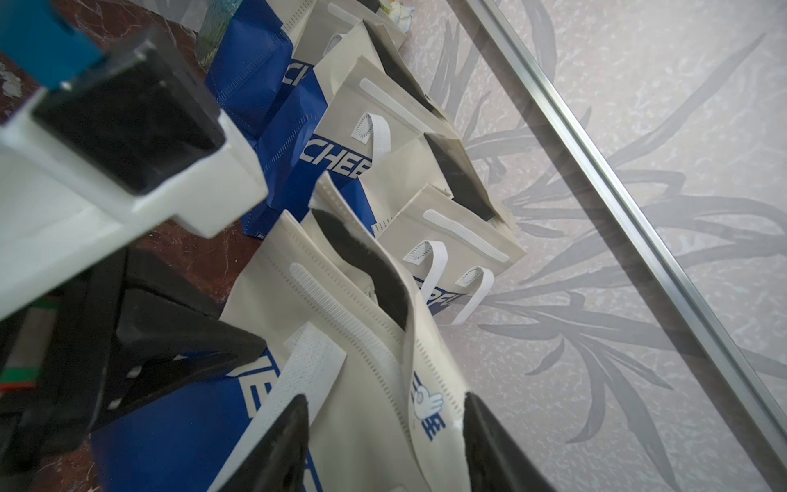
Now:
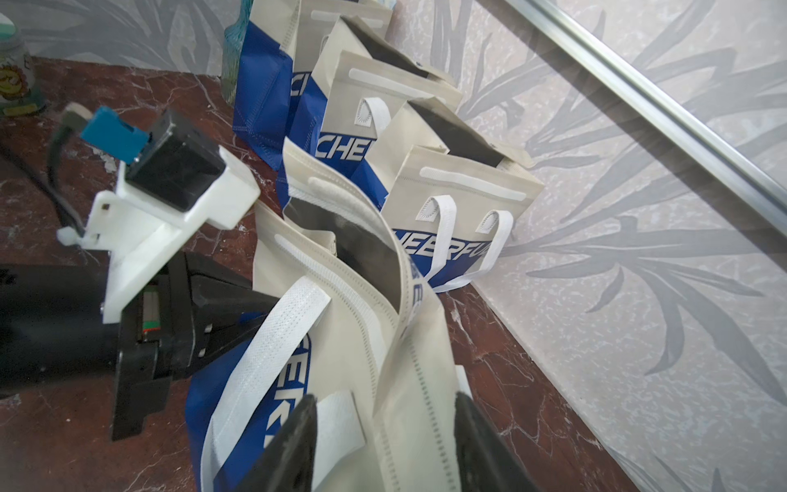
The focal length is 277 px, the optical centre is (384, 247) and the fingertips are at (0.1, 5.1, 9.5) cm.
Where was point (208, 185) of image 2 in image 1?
[189, 163]
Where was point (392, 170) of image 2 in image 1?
[388, 200]
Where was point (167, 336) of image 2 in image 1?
[42, 405]
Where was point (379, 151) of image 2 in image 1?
[377, 175]
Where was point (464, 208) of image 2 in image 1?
[452, 259]
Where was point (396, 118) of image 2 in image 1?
[405, 147]
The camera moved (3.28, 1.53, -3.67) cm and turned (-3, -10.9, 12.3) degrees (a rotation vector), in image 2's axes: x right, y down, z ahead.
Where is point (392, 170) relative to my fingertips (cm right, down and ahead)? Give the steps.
Same point in image 1: (388, 200)
Lens distortion: small
With the camera's turn undone = (388, 200) rotated by (3, 10.9, -12.3) degrees = (429, 179)
Disparity in x = 429 − 392 = 37 px
Pixels from centre = 429 − 384 = 45 px
Depth = (focal length × move right − pixels from centre × move ahead) / disparity = (277 × 3.28 − 45 × (-3.67)) / 37 = (908.56 − (-165.15)) / 37 = 1073.71 / 37 = 29.0 cm
Right of the camera ≈ 0.9 cm
Down from the camera ≈ -7.5 cm
From the fingertips = (right, down, depth) − fingertips = (0.9, -7.5, 29.0) − (0.1, 5.1, 9.5) = (0.8, -12.6, 19.5) cm
Between the fingers? no
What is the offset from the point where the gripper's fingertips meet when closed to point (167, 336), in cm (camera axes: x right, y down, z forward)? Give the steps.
Same point in image 1: (42, 405)
Lens distortion: small
With the camera's turn undone = (42, 405) rotated by (3, 10.9, -12.3) degrees = (187, 413)
Disparity in y = 413 − 336 = 77 px
Pixels from centre = 413 − 247 = 166 px
Depth = (focal length × move down − pixels from centre × move ahead) / disparity = (277 × 1.53 − 166 × (-3.67)) / 77 = (423.81 − (-609.22)) / 77 = 1033.03 / 77 = 13.4 cm
Right of the camera ≈ -10.5 cm
Down from the camera ≈ 4.0 cm
From the fingertips = (right, down, depth) − fingertips = (-10.5, 4.0, 13.4) − (0.1, 5.1, 9.5) = (-10.6, -1.1, 3.9) cm
Between the fingers? no
